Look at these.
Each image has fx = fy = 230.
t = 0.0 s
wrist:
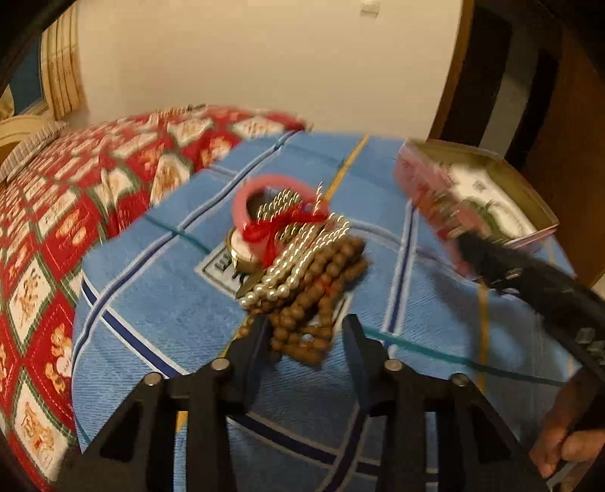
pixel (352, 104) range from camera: 103.9 cm
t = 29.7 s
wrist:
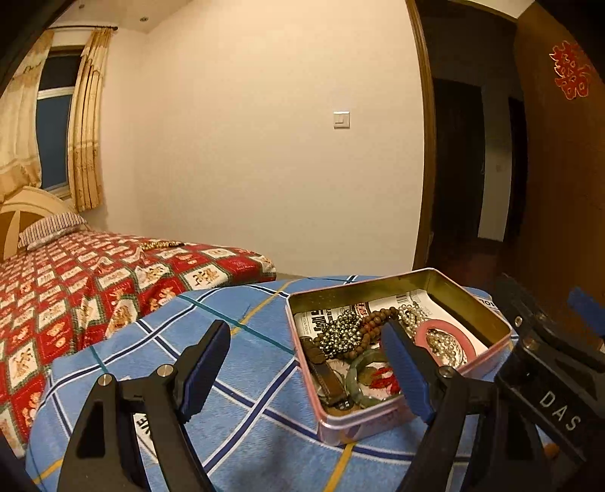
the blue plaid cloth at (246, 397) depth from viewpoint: 17.3 cm
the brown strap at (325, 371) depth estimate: 18.6 cm
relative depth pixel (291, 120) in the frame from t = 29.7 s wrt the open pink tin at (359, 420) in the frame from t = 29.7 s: 103.1 cm
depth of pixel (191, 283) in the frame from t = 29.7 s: 38.5 cm
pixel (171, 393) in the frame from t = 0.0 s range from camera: 6.5 cm
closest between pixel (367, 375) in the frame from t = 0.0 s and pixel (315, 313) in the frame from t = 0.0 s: pixel (367, 375) in the frame from t = 0.0 s
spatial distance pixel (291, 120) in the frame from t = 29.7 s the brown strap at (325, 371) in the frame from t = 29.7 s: 132.1 cm
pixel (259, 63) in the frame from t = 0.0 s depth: 93.9 cm
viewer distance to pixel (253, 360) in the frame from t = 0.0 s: 8.4 cm
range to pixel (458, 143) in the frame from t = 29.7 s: 202.3 cm
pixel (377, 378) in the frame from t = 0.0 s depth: 7.2 cm
